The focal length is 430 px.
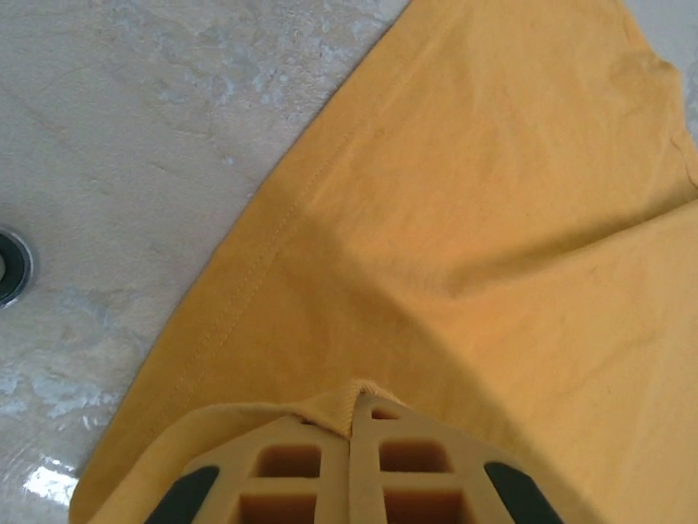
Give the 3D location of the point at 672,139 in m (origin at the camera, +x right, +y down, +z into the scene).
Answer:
(0.256, -0.094, 0.329)

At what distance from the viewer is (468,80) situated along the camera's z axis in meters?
0.223

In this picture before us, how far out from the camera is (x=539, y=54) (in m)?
0.250

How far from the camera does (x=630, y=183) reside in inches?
11.86

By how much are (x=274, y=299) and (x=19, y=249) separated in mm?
87

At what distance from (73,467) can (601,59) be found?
360 mm

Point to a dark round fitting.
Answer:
(9, 265)

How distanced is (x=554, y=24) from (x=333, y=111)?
17.0 centimetres

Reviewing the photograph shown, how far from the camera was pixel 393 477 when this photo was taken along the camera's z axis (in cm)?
6.0

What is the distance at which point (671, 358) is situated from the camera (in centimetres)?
33.1

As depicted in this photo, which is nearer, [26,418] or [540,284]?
[26,418]

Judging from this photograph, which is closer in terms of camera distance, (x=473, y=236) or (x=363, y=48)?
(x=363, y=48)

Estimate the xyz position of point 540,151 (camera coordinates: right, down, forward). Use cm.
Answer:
(11.7, -6.5, 25.3)

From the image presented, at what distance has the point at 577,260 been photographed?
0.873 feet

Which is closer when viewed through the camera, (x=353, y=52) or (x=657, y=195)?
(x=353, y=52)

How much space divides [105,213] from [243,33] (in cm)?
8.7

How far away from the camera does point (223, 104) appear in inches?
6.42

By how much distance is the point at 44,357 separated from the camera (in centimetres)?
13.8
